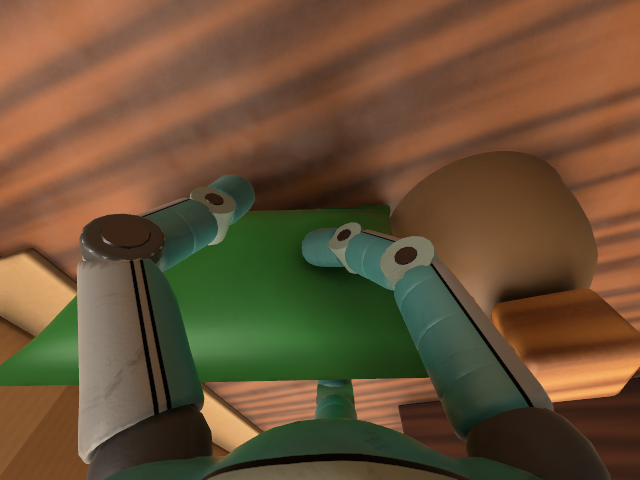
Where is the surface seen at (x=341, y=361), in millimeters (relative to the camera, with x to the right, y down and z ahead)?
(9, 50, 108)

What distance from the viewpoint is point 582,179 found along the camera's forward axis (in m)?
0.200

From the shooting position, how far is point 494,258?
0.512 feet

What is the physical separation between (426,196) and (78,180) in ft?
0.880

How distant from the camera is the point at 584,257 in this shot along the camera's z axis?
15.4 cm

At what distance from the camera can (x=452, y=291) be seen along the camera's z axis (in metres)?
0.065

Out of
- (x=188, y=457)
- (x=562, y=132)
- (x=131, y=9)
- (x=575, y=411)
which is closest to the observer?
(x=188, y=457)

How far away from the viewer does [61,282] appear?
10.26 inches

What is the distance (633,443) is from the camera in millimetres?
334

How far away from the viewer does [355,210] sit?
192 millimetres

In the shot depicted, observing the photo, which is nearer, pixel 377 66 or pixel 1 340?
pixel 377 66

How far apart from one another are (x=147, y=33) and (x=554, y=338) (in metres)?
0.271

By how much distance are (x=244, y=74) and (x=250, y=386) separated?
42.3 cm

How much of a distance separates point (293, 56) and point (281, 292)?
13.8 cm

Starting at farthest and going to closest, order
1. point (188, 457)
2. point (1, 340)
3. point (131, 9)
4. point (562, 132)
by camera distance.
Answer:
point (1, 340) → point (562, 132) → point (131, 9) → point (188, 457)

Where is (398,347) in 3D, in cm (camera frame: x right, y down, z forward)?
(3.3, 4.5, 11.0)

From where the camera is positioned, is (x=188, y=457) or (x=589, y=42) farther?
(x=589, y=42)

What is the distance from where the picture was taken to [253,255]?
0.136m

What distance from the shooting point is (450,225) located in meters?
0.173

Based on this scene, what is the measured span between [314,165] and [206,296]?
0.395ft

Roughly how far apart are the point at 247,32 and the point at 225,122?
0.175 feet

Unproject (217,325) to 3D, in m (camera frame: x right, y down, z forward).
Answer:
(-0.045, 0.037, 0.115)
